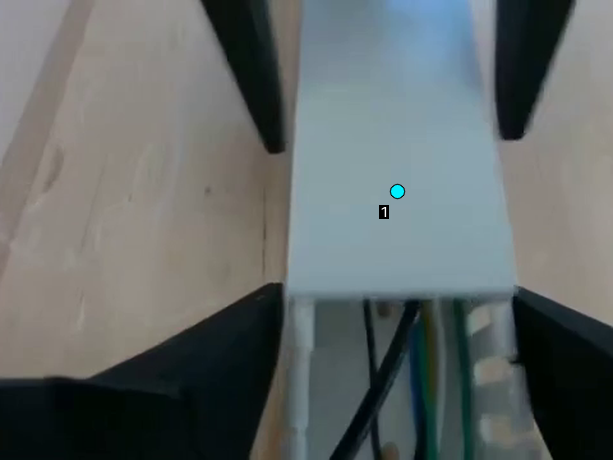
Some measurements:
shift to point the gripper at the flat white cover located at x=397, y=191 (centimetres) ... 0 to the right, 3 up
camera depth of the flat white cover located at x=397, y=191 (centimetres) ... 10
